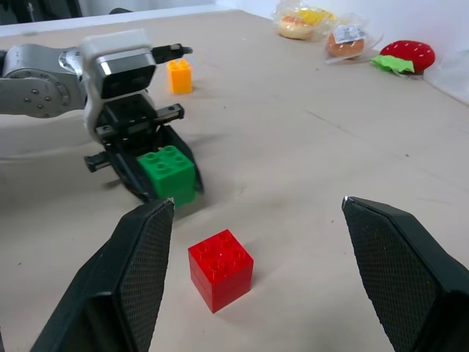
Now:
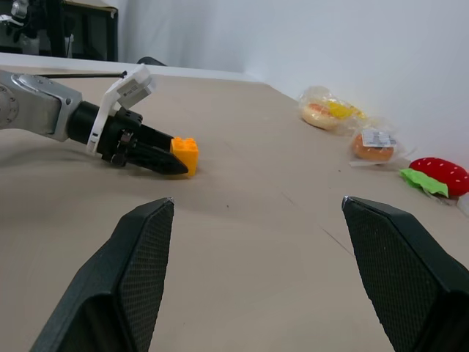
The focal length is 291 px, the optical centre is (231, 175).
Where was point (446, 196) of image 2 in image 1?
[412, 71]
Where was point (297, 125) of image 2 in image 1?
[274, 40]
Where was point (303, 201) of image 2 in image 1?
[286, 95]
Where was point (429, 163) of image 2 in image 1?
[396, 46]
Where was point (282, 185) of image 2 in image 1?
[267, 87]
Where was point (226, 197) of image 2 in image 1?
[223, 102]
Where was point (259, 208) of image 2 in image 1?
[251, 105]
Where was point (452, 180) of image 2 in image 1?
[416, 56]
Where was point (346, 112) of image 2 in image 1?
[317, 17]
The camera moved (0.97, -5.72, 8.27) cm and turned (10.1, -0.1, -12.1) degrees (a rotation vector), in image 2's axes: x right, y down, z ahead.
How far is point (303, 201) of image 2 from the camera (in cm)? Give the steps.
Match in image 1: (286, 95)
Lens distortion: small
With the camera's turn undone = (286, 95) rotated by (-10.1, 0.1, 12.1) degrees = (295, 161)
Shift in y = 161 - 201 = -40 px
Pixels from centre = 161 - 175 = -14 px
Depth = (focal length * move down - pixels from centre * move ahead) / shift = (291 * (-5.72) - (-14) * 8.27) / (-40) = (-1664.52 - (-115.78)) / (-40) = -1548.74 / (-40) = 38.7 cm
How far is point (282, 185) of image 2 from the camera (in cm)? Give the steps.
Match in image 1: (267, 87)
Lens distortion: small
With the camera's turn undone = (267, 87) rotated by (-10.1, 0.1, 12.1) degrees = (278, 149)
Shift in y = 149 - 185 = -36 px
Pixels from centre = 149 - 175 = -26 px
Depth = (focal length * move down - pixels from centre * move ahead) / shift = (291 * (-5.72) - (-26) * 8.27) / (-36) = (-1664.52 - (-215.02)) / (-36) = -1449.5 / (-36) = 40.3 cm
